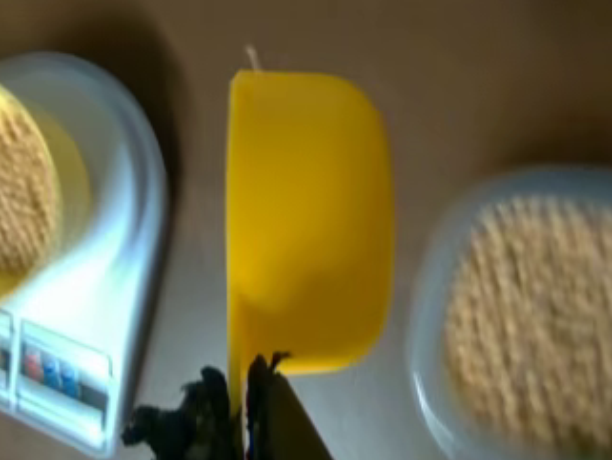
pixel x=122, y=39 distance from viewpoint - 0.354 metres
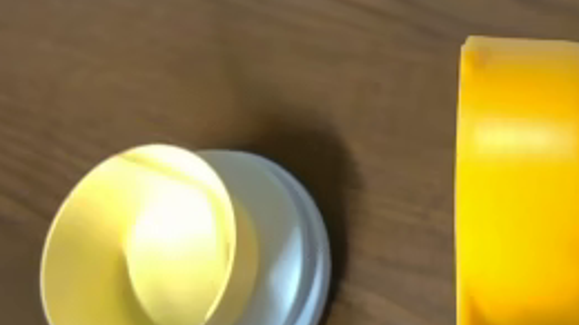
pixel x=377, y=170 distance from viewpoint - 0.447 metres
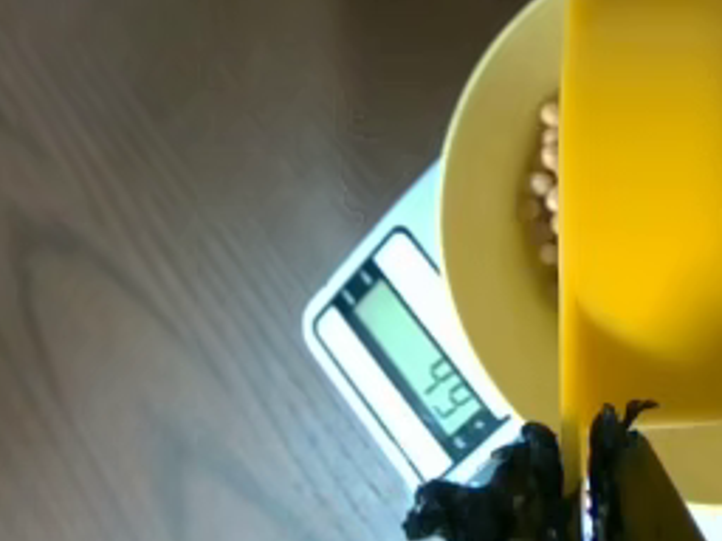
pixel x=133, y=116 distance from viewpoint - 0.374 metres
